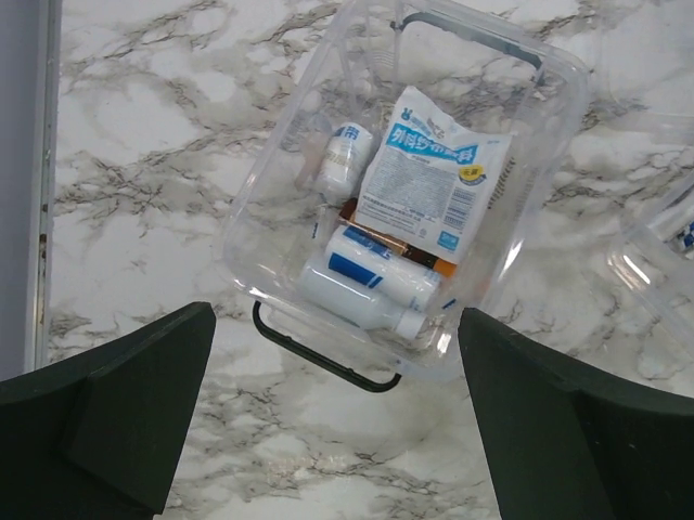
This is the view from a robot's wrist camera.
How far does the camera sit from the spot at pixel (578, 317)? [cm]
Approximately 35 cm.
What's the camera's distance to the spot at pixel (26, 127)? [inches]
Approximately 17 in.
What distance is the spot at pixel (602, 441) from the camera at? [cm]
Approximately 7 cm.
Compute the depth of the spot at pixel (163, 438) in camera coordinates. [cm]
Approximately 11 cm.
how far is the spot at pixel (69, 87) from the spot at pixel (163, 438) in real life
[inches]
Approximately 18 in.
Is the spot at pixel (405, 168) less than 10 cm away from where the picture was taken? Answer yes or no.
No.
